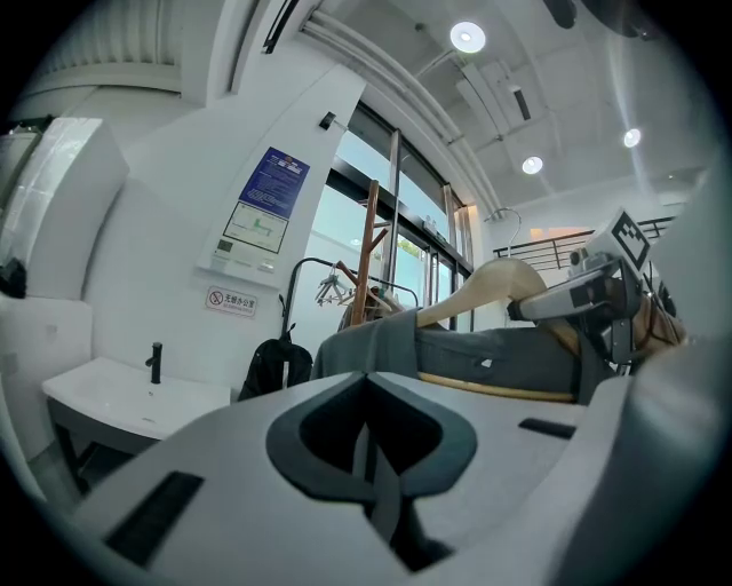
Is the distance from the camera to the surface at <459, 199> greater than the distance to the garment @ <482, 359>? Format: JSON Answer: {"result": true}
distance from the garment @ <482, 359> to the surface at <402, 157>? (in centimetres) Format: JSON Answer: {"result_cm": 346.2}
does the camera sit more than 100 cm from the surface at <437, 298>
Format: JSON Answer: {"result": true}
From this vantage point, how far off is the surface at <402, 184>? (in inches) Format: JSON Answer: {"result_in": 93.9}
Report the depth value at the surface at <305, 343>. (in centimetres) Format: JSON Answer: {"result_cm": 118.5}
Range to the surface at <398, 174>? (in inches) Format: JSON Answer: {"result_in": 85.9}
